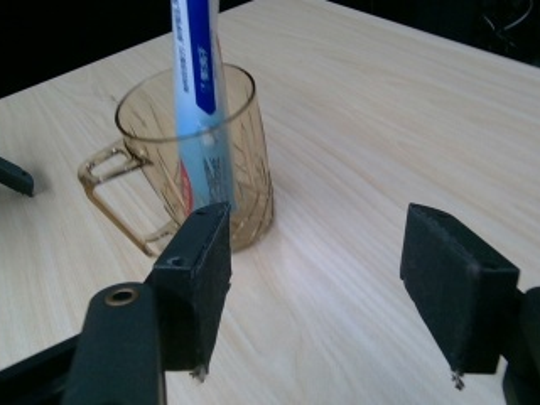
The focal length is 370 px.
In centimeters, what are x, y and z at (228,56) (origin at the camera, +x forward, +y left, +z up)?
(45.2, 5.0, 17.9)

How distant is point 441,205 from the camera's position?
254mm

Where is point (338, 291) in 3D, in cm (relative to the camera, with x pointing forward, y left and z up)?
(22.1, -4.2, -5.4)

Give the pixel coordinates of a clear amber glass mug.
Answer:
(203, 161)

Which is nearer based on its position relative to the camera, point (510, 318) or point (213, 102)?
point (510, 318)

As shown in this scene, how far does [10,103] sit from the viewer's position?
17.64 inches

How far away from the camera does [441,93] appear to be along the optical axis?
340mm

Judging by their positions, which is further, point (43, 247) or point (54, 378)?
point (43, 247)

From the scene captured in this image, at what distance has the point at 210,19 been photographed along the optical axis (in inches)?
7.08

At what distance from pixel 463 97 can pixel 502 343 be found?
32.0 cm

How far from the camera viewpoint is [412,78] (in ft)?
1.193

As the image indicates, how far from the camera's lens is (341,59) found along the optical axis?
1.342 feet

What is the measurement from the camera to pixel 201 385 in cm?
19.6

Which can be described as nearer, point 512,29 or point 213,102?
point 213,102

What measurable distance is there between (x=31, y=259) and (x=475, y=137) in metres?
0.358

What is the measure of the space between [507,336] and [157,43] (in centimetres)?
54.1

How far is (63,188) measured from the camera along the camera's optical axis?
1.068 ft

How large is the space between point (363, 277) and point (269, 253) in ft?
0.208
